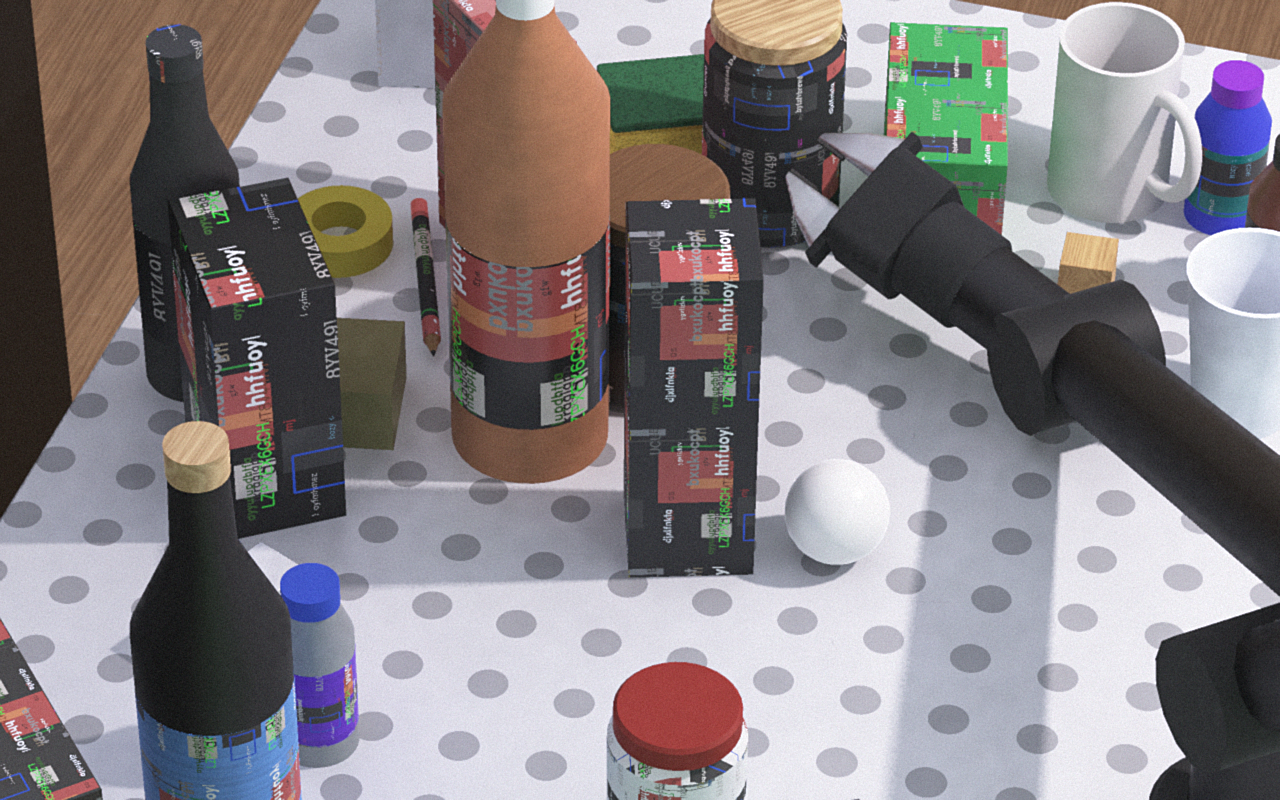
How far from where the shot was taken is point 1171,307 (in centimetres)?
252.9

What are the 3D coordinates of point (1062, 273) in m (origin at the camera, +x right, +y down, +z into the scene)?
(0.243, -0.073, 2.513)

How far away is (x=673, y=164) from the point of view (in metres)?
2.414

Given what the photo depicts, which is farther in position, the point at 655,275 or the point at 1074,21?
the point at 1074,21

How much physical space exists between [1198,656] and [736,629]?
12.60 inches

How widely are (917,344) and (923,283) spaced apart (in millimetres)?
78

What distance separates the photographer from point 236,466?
233.9 cm

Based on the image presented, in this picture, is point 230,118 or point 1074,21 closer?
point 1074,21

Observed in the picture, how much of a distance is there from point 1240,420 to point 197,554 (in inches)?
27.06

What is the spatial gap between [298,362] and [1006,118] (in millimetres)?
478

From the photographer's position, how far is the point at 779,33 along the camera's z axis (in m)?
2.476

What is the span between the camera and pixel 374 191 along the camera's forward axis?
2604mm

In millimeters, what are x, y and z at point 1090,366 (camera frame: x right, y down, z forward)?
(241, -18, 2330)

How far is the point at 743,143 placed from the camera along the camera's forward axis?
251.3cm

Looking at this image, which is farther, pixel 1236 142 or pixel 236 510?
pixel 1236 142

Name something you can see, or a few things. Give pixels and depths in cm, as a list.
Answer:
- bottle (322, 665): 219.8 cm
- jar (774, 102): 248.8 cm

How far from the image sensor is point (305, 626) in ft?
7.178

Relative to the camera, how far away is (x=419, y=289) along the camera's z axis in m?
2.524
